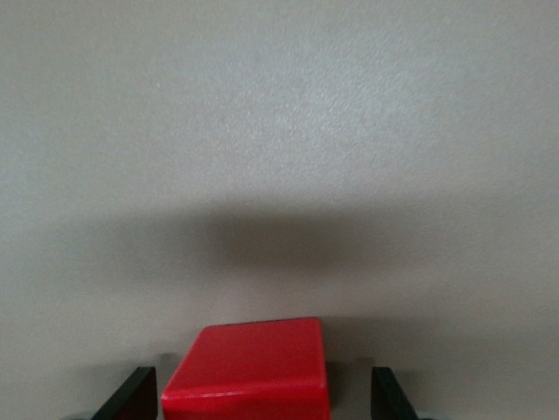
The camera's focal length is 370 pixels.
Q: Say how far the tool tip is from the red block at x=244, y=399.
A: Approx. 58 millimetres
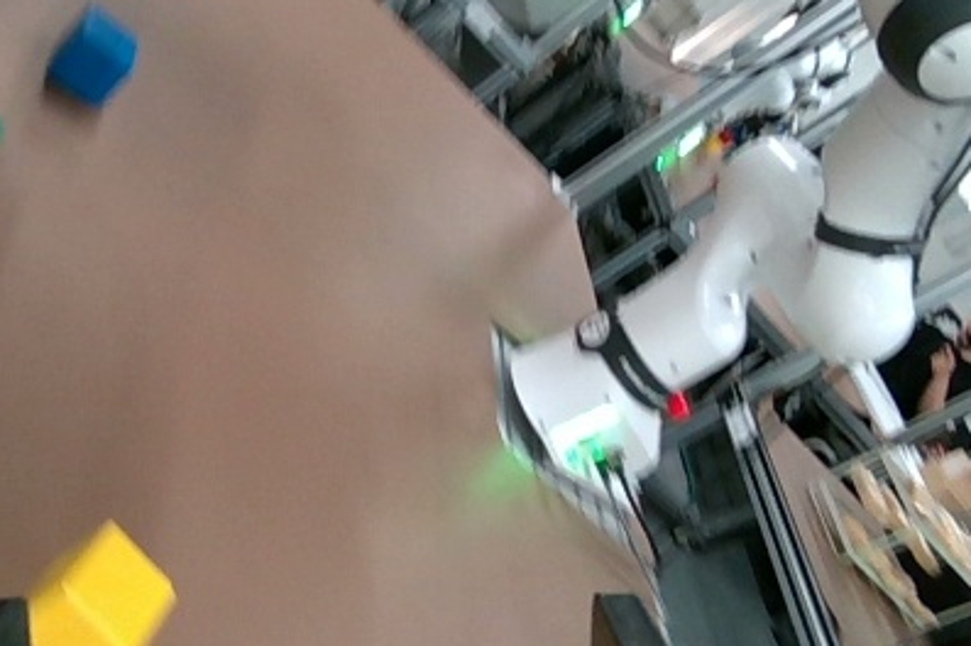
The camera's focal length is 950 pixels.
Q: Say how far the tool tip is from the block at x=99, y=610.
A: Approx. 330 millimetres
